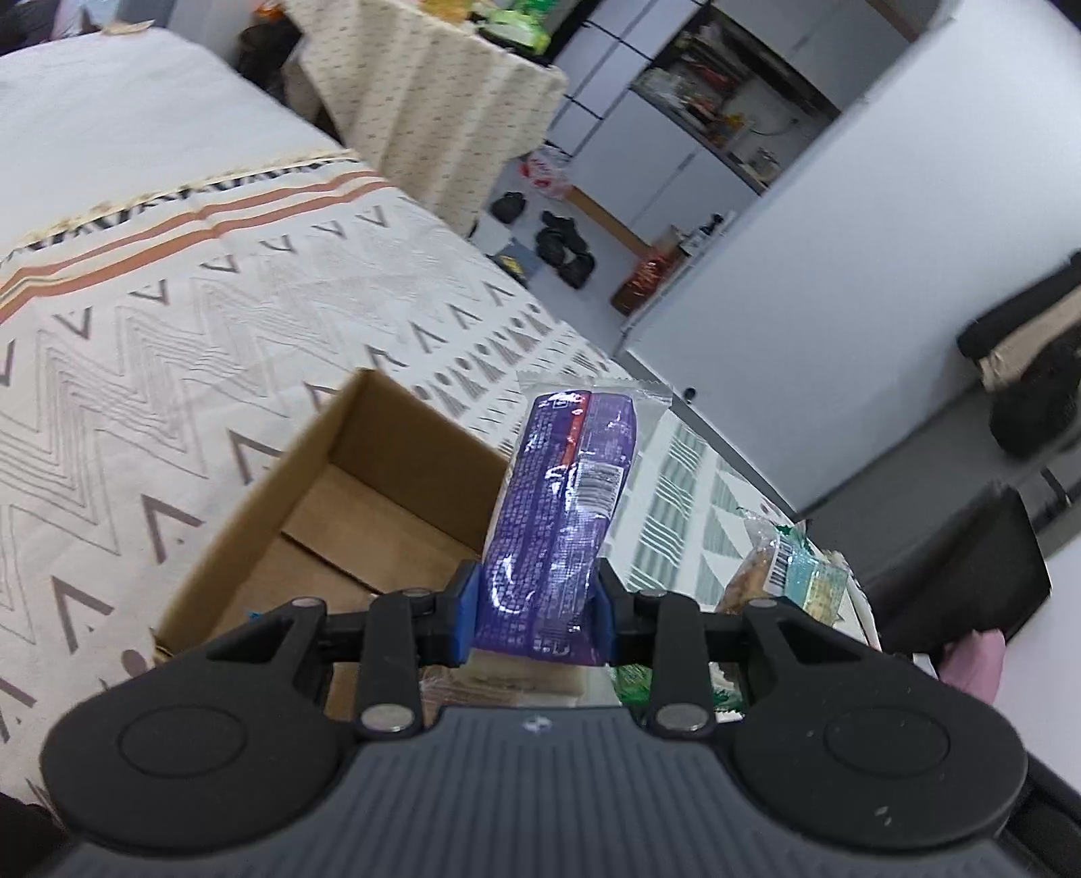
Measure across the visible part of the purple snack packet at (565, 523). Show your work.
Actual size ≈ 3.2 cm
Endpoints: (497, 513), (606, 530)
Size in the image = √((606 − 497)² + (530 − 513)²) = 110 px
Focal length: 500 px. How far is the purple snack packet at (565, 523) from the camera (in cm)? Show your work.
Depth = focal length × actual size ÷ size in the image = 500 × 3.2 ÷ 110 = 14.5 cm
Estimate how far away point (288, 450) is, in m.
0.23
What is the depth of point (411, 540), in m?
0.34
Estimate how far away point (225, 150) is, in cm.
48.0
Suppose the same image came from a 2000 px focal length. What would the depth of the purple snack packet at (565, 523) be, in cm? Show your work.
Depth = focal length × actual size ÷ size in the image = 2000 × 3.2 ÷ 110 = 58.2 cm
